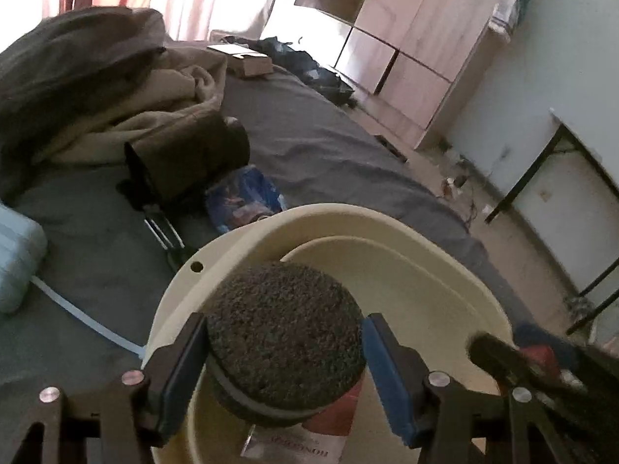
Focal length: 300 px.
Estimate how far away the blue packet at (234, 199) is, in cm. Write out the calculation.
Actual size ~ 6.1 cm
Edge pixels: (206, 210), (274, 185)
Size in pixels = sqrt((274 - 206)**2 + (210 - 185)**2) = 72 px
Depth = focal length * actual size / size in pixels = 300 * 6.1 / 72 = 25.4 cm
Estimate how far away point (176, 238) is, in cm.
21.2
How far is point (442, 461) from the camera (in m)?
0.046
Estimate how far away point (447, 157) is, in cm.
176.0
